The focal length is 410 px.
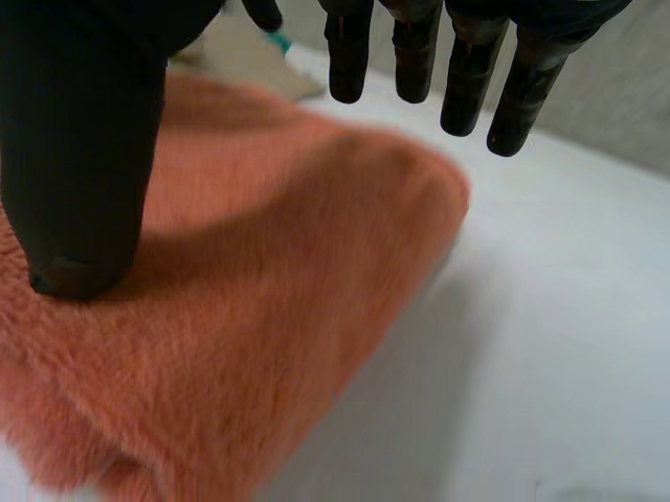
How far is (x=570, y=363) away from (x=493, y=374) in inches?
1.65

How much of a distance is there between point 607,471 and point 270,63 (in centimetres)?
44.5

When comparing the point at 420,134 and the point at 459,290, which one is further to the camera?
the point at 420,134

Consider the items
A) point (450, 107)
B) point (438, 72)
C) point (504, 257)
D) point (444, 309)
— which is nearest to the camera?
point (450, 107)

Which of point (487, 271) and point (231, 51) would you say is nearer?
point (487, 271)

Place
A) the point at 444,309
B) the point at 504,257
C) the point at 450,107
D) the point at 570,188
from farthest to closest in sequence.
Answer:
the point at 570,188
the point at 504,257
the point at 444,309
the point at 450,107

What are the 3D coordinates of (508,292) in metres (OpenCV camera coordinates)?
(0.092, 0.023, 0.214)

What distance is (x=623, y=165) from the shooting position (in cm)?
49.7

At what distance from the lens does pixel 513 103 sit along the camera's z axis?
12.1cm

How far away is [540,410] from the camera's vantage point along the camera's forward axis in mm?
155

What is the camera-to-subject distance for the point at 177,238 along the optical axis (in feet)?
0.46

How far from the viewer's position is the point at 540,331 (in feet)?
0.64

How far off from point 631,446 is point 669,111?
1.603 ft

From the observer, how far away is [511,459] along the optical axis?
0.447 feet

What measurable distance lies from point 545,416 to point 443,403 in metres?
0.04

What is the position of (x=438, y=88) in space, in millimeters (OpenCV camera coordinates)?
(162, -242, 624)

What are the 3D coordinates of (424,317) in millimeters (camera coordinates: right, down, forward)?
(42, 32, 187)

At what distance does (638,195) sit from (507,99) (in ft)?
1.23

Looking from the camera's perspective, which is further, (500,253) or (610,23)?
(610,23)

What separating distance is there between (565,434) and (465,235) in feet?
0.42

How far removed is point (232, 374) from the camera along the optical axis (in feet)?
0.39

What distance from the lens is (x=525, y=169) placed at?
0.39 meters

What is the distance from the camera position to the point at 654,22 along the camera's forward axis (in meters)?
0.46
